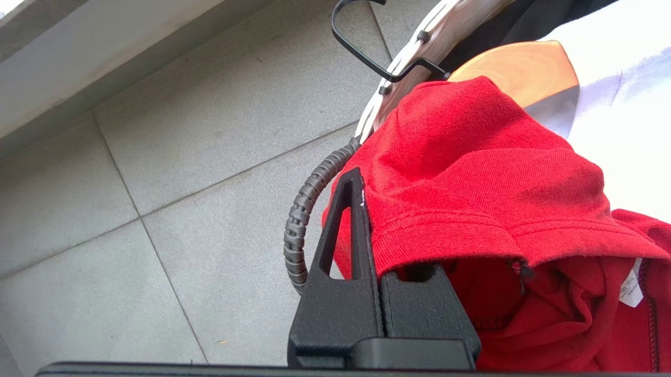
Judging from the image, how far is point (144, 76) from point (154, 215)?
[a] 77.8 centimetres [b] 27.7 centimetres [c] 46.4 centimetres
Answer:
[b]
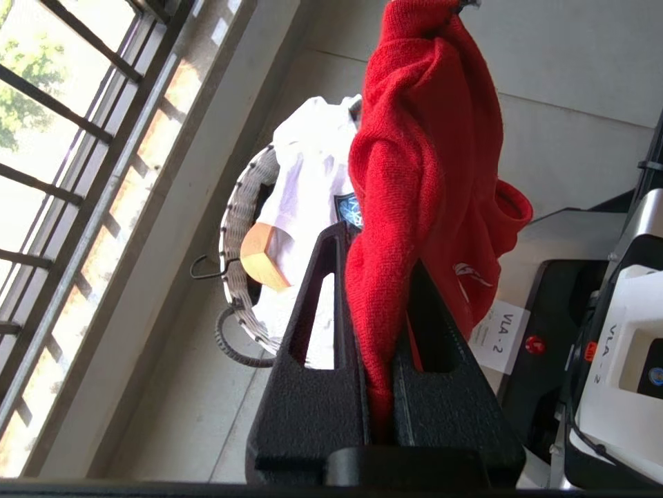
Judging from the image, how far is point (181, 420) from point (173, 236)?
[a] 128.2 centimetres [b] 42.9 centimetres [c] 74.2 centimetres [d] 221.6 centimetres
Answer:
[b]
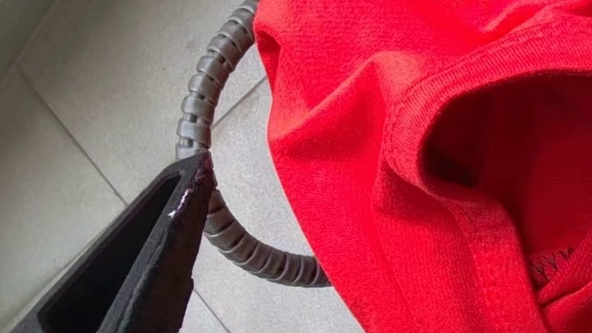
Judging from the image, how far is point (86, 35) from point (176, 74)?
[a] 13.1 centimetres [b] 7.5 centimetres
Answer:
[a]
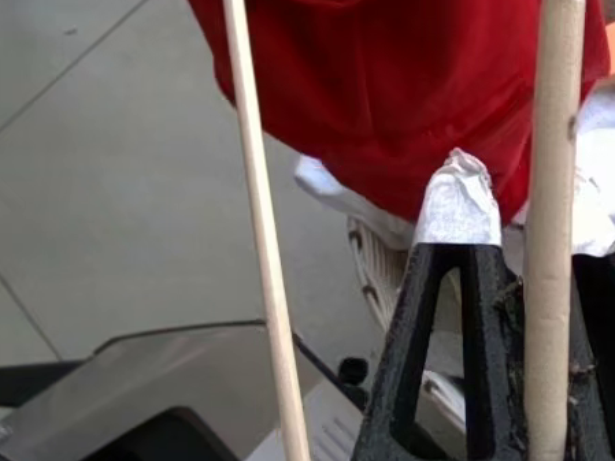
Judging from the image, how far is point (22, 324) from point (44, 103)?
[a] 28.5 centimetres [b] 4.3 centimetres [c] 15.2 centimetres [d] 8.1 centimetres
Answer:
[a]
